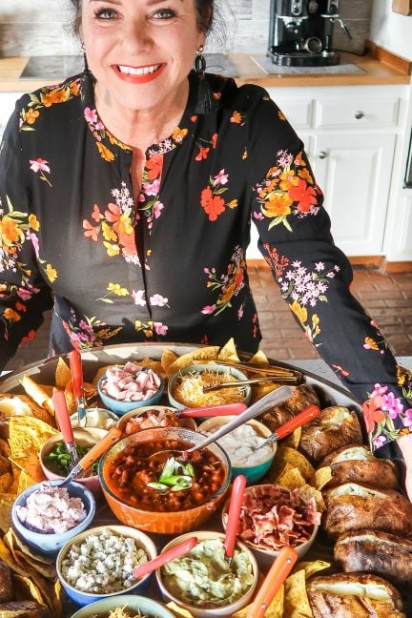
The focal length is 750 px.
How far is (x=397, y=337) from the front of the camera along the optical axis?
342 centimetres

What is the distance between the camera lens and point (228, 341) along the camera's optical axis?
1437 mm

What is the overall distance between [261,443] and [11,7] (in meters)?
3.40

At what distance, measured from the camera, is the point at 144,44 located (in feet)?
4.04

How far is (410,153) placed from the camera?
12.1 feet

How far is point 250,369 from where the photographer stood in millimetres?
1324

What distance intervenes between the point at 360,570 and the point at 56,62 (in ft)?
11.2

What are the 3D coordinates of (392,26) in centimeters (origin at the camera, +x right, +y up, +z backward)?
(94, 143, -379)

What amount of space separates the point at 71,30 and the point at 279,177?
0.50m

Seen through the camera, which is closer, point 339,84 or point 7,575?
point 7,575

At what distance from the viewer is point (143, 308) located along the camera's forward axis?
1518 millimetres

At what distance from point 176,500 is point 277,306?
2.67 metres

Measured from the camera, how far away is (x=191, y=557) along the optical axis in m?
0.97

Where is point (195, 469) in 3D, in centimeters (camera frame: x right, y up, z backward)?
(-2, -23, -109)

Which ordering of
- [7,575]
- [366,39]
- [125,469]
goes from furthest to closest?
[366,39]
[125,469]
[7,575]

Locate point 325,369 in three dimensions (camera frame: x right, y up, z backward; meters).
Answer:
(0.23, -0.12, -1.49)

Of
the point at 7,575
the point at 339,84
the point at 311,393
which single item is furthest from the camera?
the point at 339,84

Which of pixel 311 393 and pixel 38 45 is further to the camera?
pixel 38 45

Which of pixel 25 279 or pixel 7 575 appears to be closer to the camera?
pixel 7 575

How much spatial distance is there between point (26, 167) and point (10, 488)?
65 cm

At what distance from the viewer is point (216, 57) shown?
3.87 m

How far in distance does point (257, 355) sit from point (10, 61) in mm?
3001

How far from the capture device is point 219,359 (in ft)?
4.41
